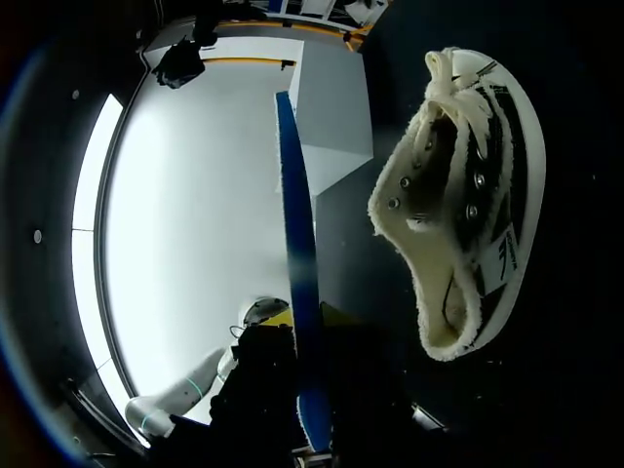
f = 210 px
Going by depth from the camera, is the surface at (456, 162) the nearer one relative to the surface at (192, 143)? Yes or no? Yes.
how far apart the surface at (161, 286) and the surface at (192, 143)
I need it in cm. Roughly 118 cm.
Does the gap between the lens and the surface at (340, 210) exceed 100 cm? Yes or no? No.
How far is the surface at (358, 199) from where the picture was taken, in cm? Depth: 39 cm.
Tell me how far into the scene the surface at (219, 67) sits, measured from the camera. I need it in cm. 140 cm or so.
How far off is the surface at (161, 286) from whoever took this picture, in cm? The camera is 128 cm from the surface at (161, 286).
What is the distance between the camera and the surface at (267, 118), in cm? The depth is 151 cm.
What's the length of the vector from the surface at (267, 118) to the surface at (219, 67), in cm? Estimated: 86 cm.
